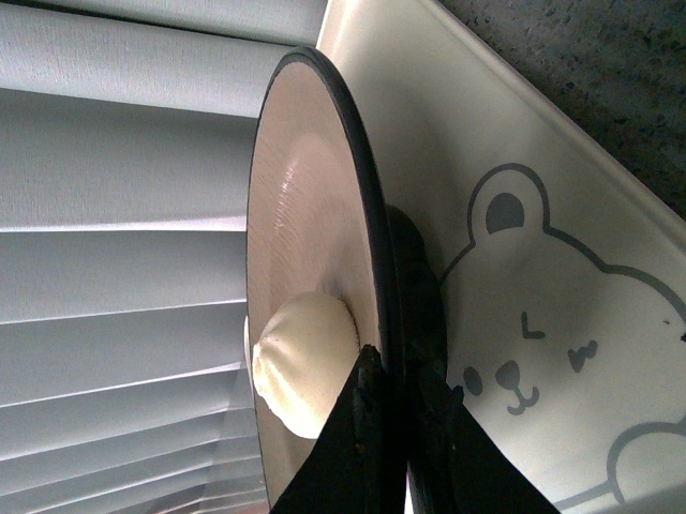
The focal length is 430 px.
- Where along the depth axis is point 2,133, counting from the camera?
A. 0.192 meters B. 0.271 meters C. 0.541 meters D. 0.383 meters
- B. 0.271 meters
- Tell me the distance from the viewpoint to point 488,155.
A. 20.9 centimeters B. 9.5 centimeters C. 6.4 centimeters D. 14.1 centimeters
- D. 14.1 centimeters
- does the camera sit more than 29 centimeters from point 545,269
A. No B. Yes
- A. No
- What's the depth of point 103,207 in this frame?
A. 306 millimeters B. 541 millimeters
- A. 306 millimeters
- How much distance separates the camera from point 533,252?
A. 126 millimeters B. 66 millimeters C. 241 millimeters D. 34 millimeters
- A. 126 millimeters
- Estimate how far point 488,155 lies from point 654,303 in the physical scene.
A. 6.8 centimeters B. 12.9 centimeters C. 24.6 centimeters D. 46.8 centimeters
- A. 6.8 centimeters
